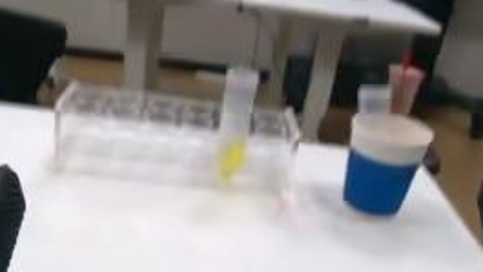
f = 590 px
Check whether the blue-and-white paper cup near x=390, y=137 measures more than 10 cm from side to side. Reply YES or NO.

NO

